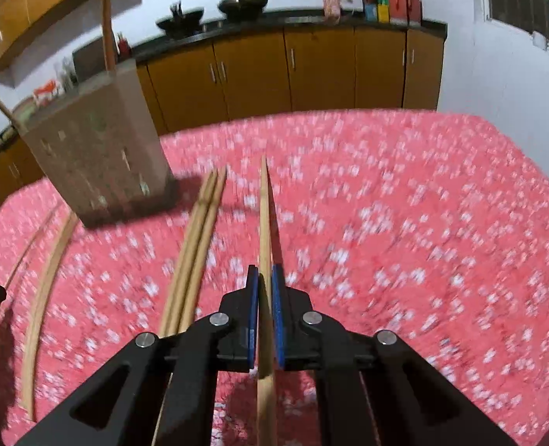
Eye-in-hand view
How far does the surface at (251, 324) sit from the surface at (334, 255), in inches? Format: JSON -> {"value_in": 4.2}
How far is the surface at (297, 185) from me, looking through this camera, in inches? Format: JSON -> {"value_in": 9.0}
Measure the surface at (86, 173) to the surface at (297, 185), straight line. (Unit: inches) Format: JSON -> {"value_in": 8.2}
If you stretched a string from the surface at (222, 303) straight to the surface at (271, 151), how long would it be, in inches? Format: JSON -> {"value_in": 8.7}
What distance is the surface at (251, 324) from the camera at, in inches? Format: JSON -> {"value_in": 3.1}
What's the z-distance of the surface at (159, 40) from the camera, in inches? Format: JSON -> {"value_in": 47.3}
